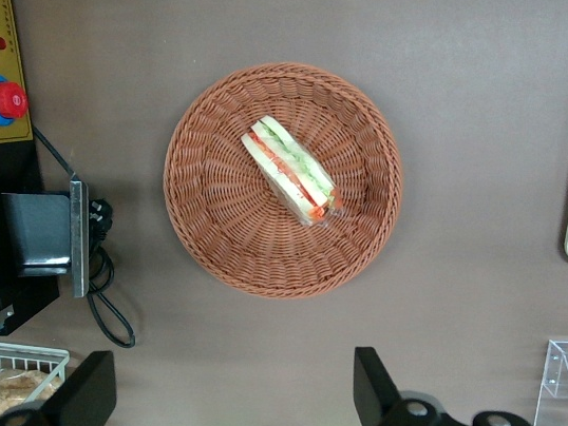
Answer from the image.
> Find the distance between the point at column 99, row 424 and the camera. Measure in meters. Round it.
0.13 m
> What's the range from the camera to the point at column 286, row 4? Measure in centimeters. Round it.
50 cm
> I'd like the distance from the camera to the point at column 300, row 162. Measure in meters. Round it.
0.45 m
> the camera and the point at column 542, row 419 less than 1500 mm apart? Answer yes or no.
Yes
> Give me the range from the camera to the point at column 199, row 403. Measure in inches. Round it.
26 in
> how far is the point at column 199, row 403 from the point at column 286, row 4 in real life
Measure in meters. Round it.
0.60 m
